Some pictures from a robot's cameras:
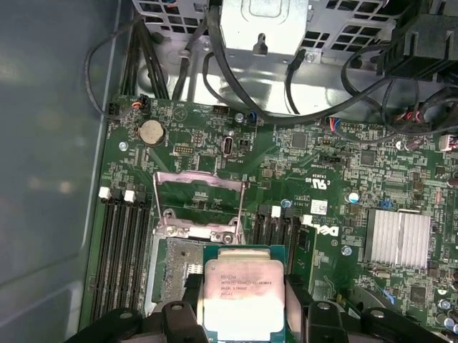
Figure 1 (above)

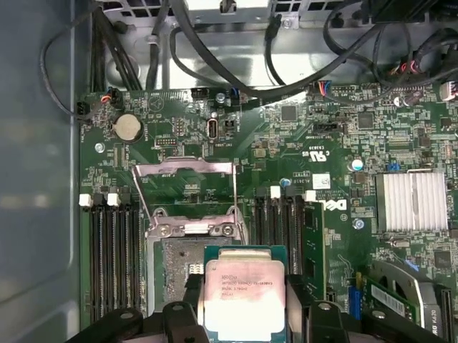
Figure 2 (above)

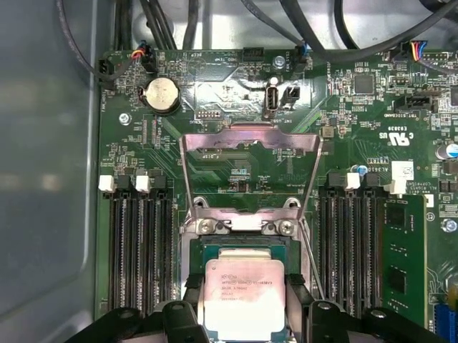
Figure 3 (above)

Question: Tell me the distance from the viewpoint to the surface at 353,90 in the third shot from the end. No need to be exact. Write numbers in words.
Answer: twenty-two centimetres

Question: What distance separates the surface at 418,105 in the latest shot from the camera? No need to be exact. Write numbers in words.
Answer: seventeen centimetres

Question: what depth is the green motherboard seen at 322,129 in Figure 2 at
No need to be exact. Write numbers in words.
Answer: twenty-one centimetres

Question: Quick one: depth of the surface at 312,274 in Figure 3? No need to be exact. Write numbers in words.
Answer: seventeen centimetres

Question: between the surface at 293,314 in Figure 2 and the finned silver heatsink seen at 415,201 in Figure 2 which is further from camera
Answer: the finned silver heatsink seen at 415,201 in Figure 2

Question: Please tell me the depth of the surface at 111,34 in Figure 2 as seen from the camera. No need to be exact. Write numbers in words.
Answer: twenty-three centimetres

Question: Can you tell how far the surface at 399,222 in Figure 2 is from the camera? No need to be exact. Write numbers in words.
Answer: twenty centimetres

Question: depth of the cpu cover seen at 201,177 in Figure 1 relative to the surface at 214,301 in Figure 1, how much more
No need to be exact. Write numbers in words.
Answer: eight centimetres

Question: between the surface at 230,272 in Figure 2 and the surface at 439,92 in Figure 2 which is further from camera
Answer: the surface at 439,92 in Figure 2

